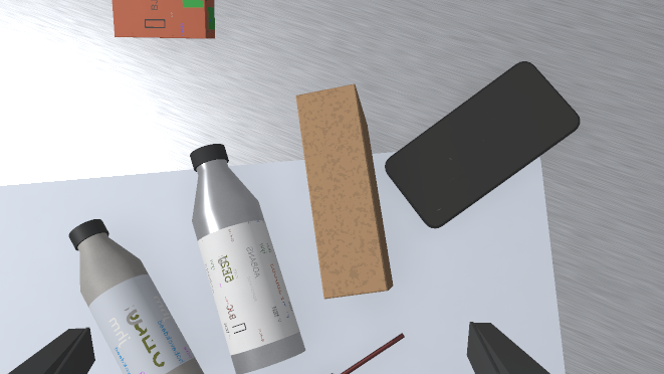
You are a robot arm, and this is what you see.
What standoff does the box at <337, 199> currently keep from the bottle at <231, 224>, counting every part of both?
approximately 3.9 cm
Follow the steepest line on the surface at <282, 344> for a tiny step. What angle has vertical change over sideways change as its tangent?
approximately 42 deg
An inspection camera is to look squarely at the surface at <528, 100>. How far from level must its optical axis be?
approximately 90 deg
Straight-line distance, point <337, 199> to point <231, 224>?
approximately 10.3 cm
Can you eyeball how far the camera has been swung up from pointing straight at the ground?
approximately 12 deg
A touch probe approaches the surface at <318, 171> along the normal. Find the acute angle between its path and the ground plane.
approximately 90 deg
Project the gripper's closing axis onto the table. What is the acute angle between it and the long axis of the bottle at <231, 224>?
approximately 72 deg
